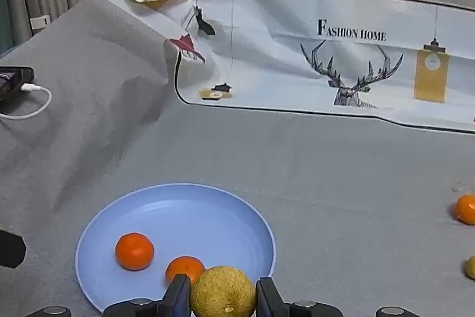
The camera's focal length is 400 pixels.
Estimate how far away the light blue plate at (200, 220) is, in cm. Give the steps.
Actual span ≈ 19.9 cm
Opposite edges: (75, 257), (267, 223)
Span in the image = √((267 - 75)² + (257 - 223)²) = 195 px
Distance from the camera = focal length × actual span / span in the image = 400 × 19.9 / 195 = 40.8 cm
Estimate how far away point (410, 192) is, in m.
0.478
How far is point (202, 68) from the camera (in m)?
0.694
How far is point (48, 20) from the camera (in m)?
0.796
